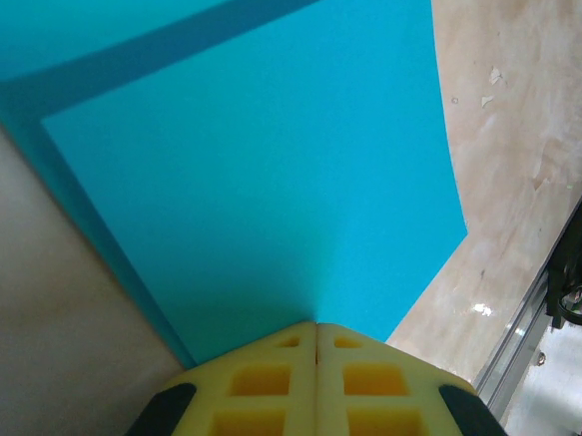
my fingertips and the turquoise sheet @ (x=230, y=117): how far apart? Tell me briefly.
The distance from the fingertips to the turquoise sheet @ (x=230, y=117) is 5.8 cm.
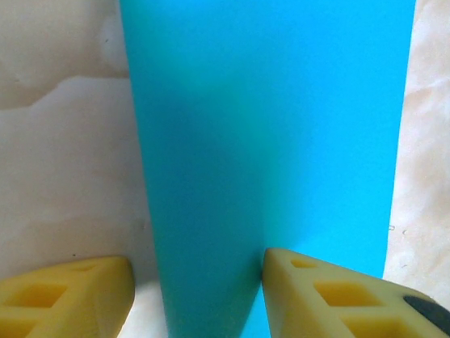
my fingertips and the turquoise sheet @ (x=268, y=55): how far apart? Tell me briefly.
The distance from the fingertips to the turquoise sheet @ (x=268, y=55) is 6.2 cm.
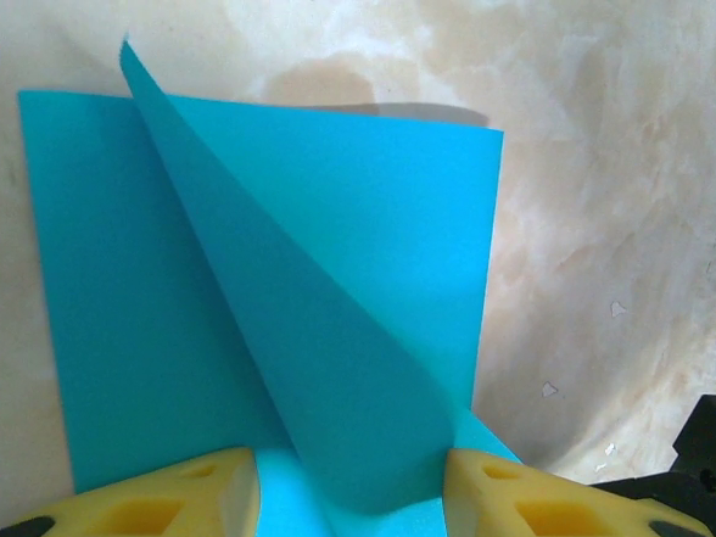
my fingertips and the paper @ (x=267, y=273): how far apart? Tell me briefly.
The distance from the fingertips to the paper @ (x=267, y=273) is 4.3 cm.
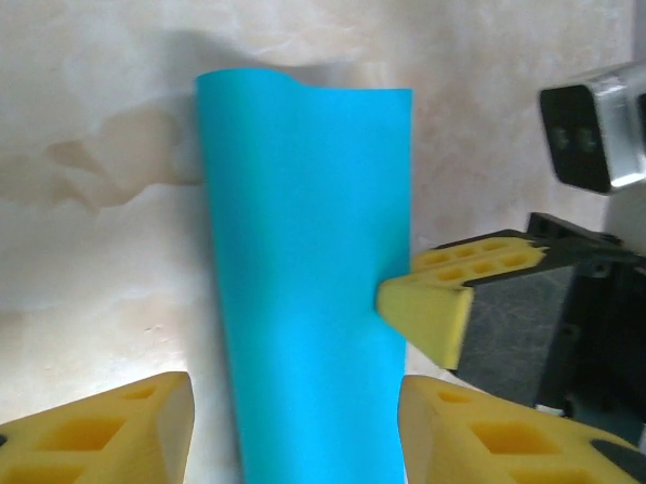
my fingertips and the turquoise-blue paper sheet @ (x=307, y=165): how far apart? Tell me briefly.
The distance from the fingertips to the turquoise-blue paper sheet @ (x=307, y=165) is 7.9 cm.
